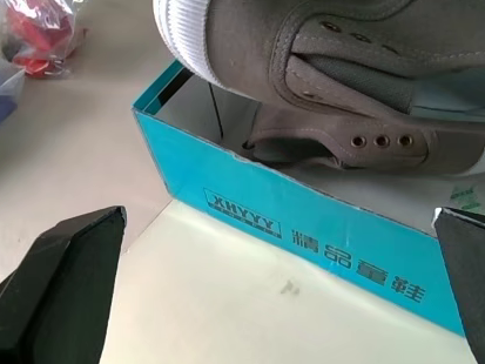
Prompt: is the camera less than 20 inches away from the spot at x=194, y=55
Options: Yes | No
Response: Yes

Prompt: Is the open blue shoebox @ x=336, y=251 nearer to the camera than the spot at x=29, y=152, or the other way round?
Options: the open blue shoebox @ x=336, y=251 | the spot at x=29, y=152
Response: the open blue shoebox @ x=336, y=251

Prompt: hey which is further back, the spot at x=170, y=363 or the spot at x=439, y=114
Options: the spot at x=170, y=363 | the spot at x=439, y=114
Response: the spot at x=170, y=363

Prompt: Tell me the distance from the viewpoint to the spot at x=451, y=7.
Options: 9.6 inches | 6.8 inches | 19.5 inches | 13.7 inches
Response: 6.8 inches

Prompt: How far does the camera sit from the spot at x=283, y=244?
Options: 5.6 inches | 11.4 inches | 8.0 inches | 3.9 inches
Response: 11.4 inches

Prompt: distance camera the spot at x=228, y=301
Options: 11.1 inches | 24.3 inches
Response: 11.1 inches

